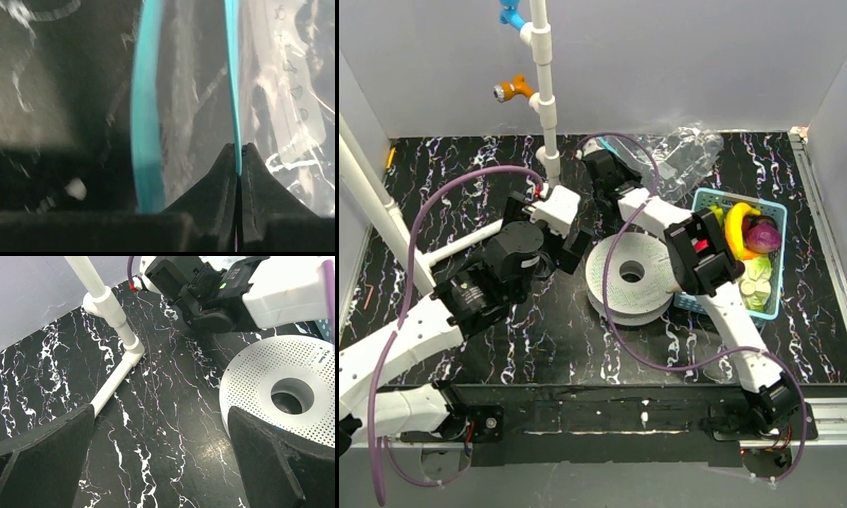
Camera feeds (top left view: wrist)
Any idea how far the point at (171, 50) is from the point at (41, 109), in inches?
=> 2.2 in
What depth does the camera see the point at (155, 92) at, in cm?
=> 14.8 cm
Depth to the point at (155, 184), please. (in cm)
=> 15.1 cm
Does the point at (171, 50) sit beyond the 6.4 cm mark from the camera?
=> Yes
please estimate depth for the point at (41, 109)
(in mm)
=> 122 mm
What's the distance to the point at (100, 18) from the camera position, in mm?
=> 131 mm
